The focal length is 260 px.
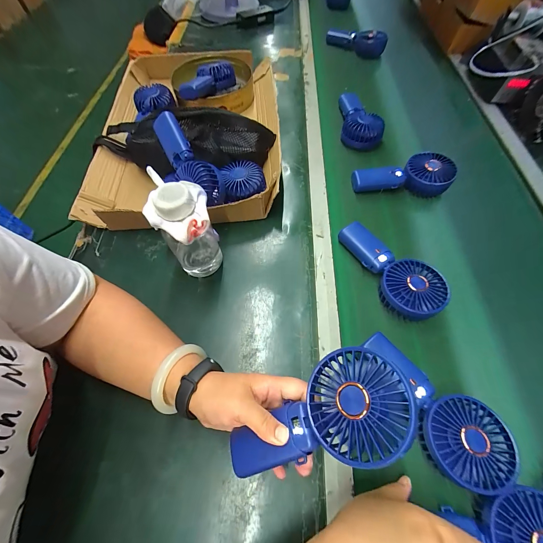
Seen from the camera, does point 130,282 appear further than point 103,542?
Yes

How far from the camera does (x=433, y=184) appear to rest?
0.462 metres

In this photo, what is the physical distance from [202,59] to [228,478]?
0.790 meters

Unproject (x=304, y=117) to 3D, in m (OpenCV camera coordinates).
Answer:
(0.080, -0.379, 0.629)

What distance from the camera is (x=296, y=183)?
497 mm

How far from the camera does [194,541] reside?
259mm

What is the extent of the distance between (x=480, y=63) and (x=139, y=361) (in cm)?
99.7

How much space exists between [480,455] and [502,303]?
30.4 centimetres

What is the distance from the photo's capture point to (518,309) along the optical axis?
0.442m

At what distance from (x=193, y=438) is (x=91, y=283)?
0.217 meters

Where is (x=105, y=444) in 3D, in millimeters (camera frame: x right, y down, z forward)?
(-192, 201, 297)

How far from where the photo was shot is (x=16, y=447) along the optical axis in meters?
0.196

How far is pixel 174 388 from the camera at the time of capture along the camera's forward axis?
27.4 centimetres

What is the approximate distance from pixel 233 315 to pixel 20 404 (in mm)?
231

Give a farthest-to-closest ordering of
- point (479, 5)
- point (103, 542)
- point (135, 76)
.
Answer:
1. point (479, 5)
2. point (135, 76)
3. point (103, 542)

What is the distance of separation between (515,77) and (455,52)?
25.8 centimetres

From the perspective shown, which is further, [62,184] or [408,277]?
[62,184]

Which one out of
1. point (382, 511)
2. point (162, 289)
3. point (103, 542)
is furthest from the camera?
point (162, 289)

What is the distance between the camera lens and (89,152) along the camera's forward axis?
154.5 centimetres

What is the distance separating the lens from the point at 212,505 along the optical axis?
0.270 metres

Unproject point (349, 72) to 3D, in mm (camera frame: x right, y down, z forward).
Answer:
(251, -640, 824)

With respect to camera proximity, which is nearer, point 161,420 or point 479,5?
point 161,420

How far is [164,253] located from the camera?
42.2 centimetres
